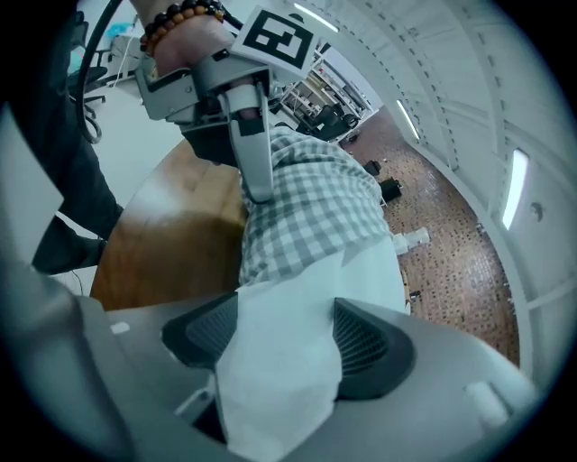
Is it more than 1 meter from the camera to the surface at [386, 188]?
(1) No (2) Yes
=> 2
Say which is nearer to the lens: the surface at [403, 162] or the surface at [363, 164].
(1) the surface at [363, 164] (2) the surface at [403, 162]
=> 2
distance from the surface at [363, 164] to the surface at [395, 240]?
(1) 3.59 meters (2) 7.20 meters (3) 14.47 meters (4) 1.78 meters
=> 1
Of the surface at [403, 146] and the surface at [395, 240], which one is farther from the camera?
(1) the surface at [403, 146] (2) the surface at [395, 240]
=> 1
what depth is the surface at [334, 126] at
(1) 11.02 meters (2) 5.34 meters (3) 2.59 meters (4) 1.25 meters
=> 4
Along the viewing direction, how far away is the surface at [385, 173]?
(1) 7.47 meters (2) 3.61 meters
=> 2
